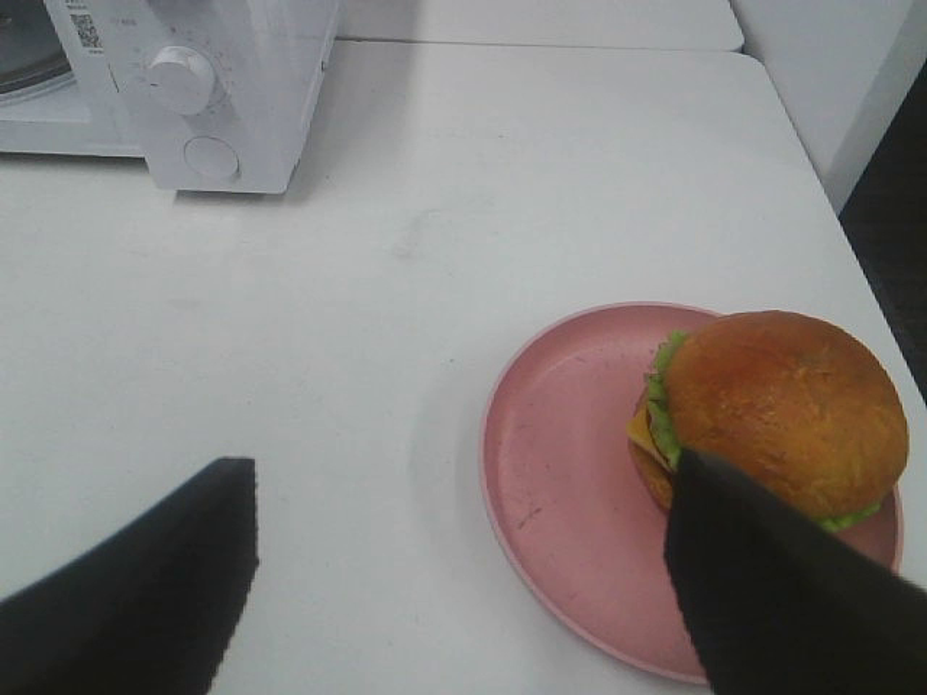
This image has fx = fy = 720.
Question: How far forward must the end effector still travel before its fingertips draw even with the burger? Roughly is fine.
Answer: 17 centimeters along the approach axis.

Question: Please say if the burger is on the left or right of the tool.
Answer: Should be right.

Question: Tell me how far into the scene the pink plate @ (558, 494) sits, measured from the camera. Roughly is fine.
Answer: The pink plate sits about 38 centimeters away.

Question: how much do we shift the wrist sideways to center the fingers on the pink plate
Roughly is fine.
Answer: 5 centimeters to the right to line up with the pink plate.

